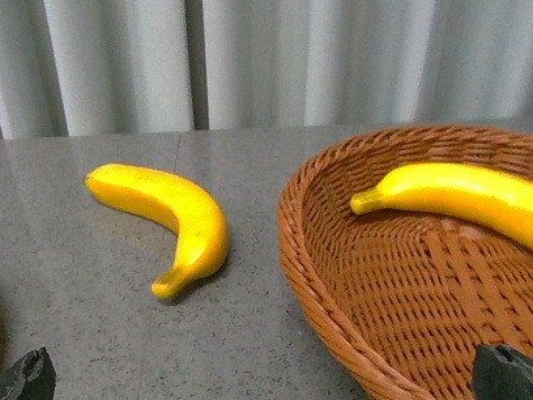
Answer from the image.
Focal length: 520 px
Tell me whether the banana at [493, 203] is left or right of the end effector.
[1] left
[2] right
[2]
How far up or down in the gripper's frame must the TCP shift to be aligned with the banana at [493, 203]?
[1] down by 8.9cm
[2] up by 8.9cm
[1]
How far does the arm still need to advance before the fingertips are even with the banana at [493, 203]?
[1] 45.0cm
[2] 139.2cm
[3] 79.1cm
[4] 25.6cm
[4]
